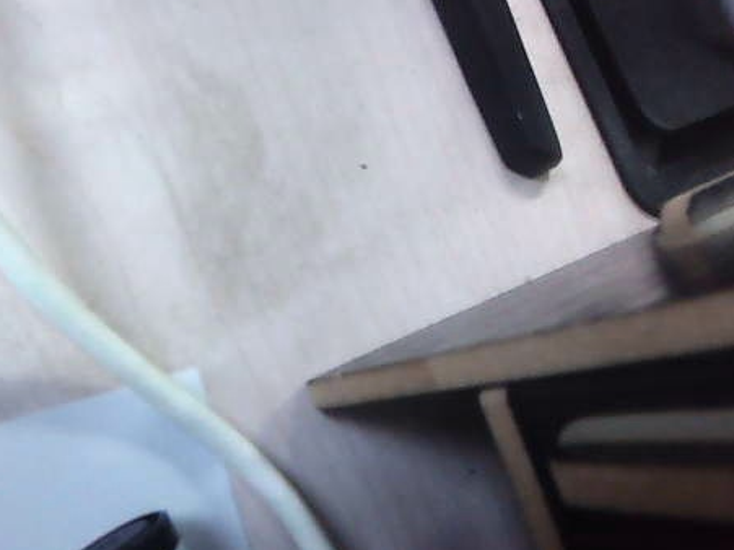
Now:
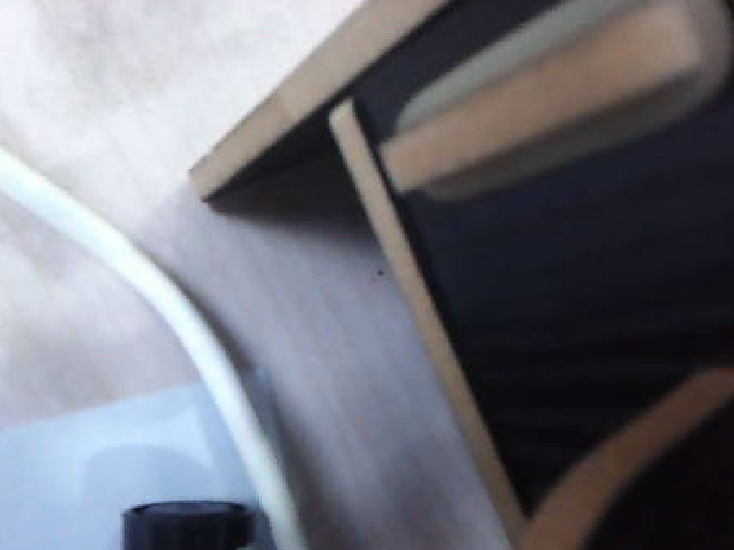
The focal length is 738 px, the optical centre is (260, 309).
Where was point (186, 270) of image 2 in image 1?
[300, 472]
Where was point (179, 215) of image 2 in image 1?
[296, 420]
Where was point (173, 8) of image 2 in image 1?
[295, 230]
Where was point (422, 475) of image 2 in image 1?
out of view
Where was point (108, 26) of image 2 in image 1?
[241, 247]
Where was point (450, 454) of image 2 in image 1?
out of view
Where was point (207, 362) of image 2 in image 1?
out of view
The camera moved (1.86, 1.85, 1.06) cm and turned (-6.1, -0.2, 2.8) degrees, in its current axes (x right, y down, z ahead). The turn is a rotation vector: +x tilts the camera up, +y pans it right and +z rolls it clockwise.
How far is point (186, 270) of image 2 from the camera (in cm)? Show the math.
In image 1: (300, 472)
Lens distortion: small
Without the rotation = (300, 472) rotated by (6.1, 0.2, -2.8) degrees = (308, 389)
Disparity in x = 308 - 186 = 122 px
Pixels from centre = 308 - 260 = 48 px
Depth = (focal length × move right - pixels from centre × move ahead) / disparity = (738 × 1.86 - 48 × 1.06) / 122 = (1372.68 - 50.88) / 122 = 1321.8 / 122 = 10.8 cm
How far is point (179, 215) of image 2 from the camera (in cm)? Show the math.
In image 1: (296, 420)
Lens distortion: small
Without the rotation = (296, 420) rotated by (6.1, 0.2, -2.8) degrees = (302, 339)
Disparity in y = 339 - 215 = 124 px
Pixels from centre = 339 - 309 = 30 px
Depth = (focal length × move down - pixels from centre × move ahead) / disparity = (738 × 1.85 - 30 × 1.06) / 124 = (1365.3 - 31.8) / 124 = 1333.5 / 124 = 10.8 cm
